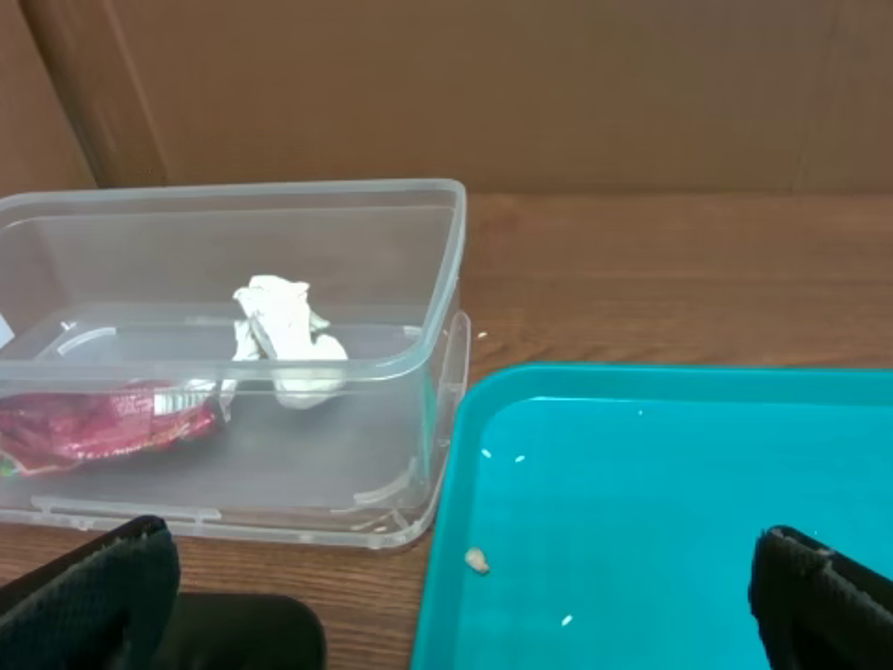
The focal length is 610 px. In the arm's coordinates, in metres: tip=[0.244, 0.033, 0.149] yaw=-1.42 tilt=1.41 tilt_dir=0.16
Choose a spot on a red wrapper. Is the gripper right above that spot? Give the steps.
Red wrapper: at (41, 430)
Spot straight below the gripper: below the image
Offset right in the image ≈ -0.196 m
Offset up in the image ≈ 0.136 m
Image right, in the arm's axes = (cos(yaw), sin(yaw)) = (cos(-1.42), sin(-1.42)) = (0.150, -0.989)
Image up, in the arm's axes = (-sin(yaw), cos(yaw)) = (0.989, 0.150)
Move = offset right × image right + offset up × image up = -0.196 × (0.150, -0.989) + 0.136 × (0.989, 0.150) = (0.105, 0.214) m
New position = tip + move = (0.244, 0.033) + (0.105, 0.214) = (0.349, 0.247) m
Distance to move = √(0.105² + 0.214²) = 0.238 m
Lined up (within 0.02 m)? 0.238 ≥ 0.02, so no
